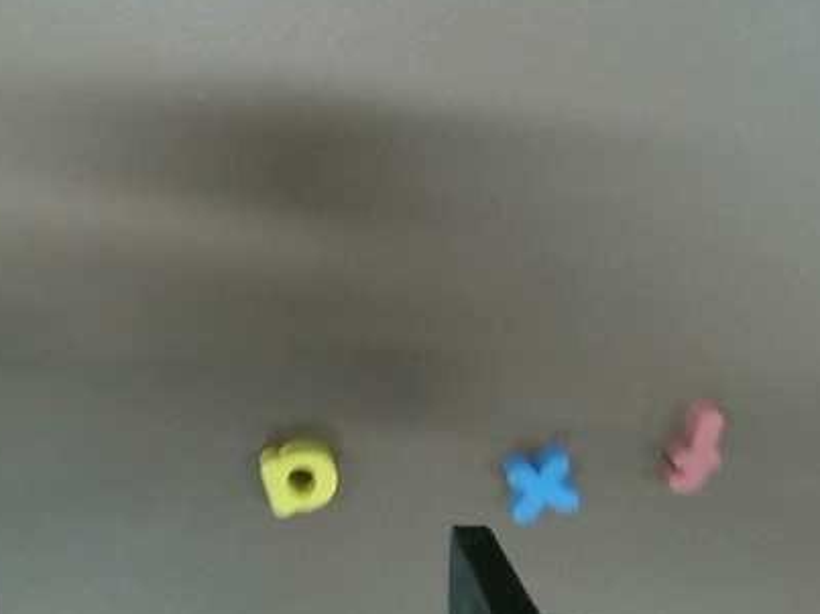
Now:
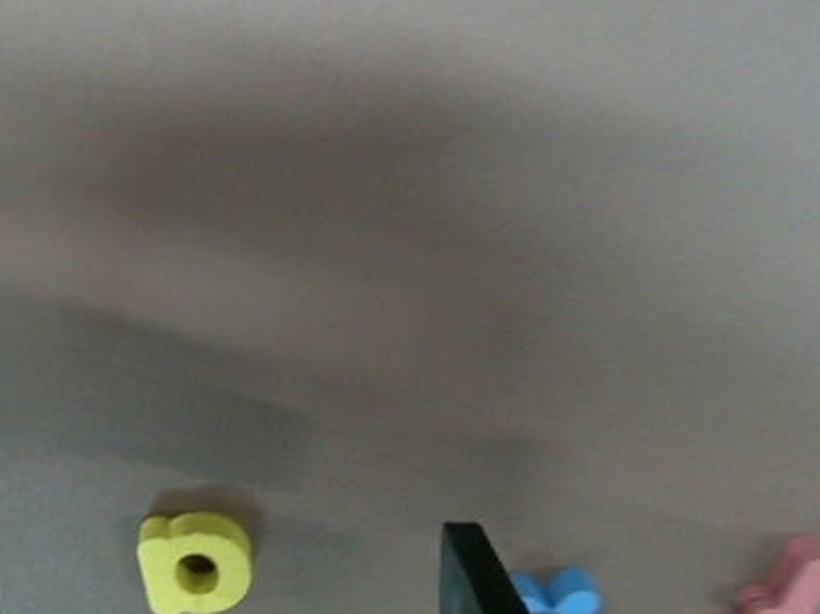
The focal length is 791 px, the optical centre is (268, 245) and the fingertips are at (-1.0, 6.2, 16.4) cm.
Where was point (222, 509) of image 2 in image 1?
[313, 436]
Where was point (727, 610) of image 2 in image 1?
[658, 460]
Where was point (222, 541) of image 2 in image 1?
[316, 458]
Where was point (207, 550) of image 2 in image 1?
[306, 465]
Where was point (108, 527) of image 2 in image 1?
[239, 458]
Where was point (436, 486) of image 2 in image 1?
[453, 398]
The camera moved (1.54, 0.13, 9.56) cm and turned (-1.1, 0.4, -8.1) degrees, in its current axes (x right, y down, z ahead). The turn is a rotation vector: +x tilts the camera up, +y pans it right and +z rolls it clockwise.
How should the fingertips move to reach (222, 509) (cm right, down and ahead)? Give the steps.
Same point in image 1: (313, 436)
Lens distortion: small
Without the rotation = (313, 436) rotated by (1.1, -0.4, 8.1) degrees = (281, 424)
Shift in y = 424 − 509 = -85 px
Pixels from centre = 424 − 245 = 179 px
Depth = (focal length × move down − pixels from centre × move ahead) / shift = (791 × 0.13 − 179 × 9.56) / (-85) = (102.83 − 1711.24) / (-85) = -1608.41 / (-85) = 18.9 cm
Right of the camera = (x − centre x) × depth / focal length = (222 − 268) × 18.9 / 791 = -1.1 cm
Down from the camera = (y − centre y) × depth / focal length = (509 − 245) × 18.9 / 791 = 6.3 cm
Offset = (right, down, depth) − fingertips = (-1.1, 6.3, 18.9) − (-1.0, 6.2, 16.4) = (-0.1, 0.1, 2.5) cm
Would the fingertips close on that exact spot? no
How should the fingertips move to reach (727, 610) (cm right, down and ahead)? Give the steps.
Same point in image 1: (658, 460)
Lens distortion: small
Without the rotation = (658, 460) rotated by (1.1, -0.4, 8.1) degrees = (616, 495)
Shift in y = 495 − 610 = -115 px
Pixels from centre = 495 − 245 = 250 px
Depth = (focal length × move down − pixels from centre × move ahead) / shift = (791 × 0.13 − 250 × 9.56) / (-115) = (102.83 − 2390) / (-115) = -2287.17 / (-115) = 19.9 cm
Right of the camera ≈ 11.7 cm
Down from the camera ≈ 9.3 cm
Offset = (right, down, depth) − fingertips = (11.7, 9.3, 19.9) − (-1.0, 6.2, 16.4) = (12.7, 3.1, 3.5) cm
Would the fingertips close on that exact spot? no
